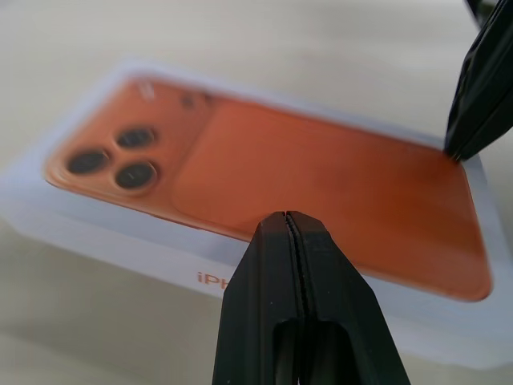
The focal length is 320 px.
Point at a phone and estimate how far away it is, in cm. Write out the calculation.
Pixel: (191, 156)
Edge pixels: (83, 125), (479, 232)
Size in pixels = √((479 − 83)² + (232 − 125)²) = 410 px
Physical size ≈ 15.5 cm
Depth = focal length × physical size / size in pixels = 320 × 15.5 / 410 = 12.1 cm
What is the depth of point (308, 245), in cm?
7.2
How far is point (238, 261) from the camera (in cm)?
9.5
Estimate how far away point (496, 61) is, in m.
0.109
